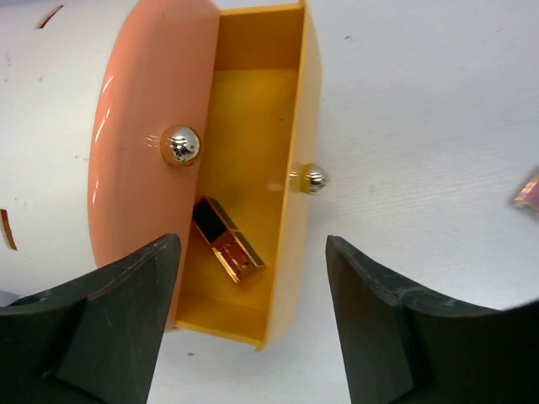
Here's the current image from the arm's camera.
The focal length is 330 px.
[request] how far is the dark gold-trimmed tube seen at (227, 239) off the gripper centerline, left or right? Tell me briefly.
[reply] Looks like 23 mm left.
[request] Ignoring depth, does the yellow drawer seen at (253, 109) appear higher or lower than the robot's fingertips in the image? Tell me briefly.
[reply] In the image, the yellow drawer seen at (253, 109) appears higher than the robot's fingertips.
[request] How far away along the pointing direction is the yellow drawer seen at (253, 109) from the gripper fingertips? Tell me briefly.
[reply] 169 mm along the approach axis.
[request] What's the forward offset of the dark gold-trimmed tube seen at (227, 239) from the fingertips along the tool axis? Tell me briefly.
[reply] Roughly 62 mm.
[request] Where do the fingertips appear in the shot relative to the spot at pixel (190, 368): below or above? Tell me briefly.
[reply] The fingertips appear above the spot at pixel (190, 368) in the shot.
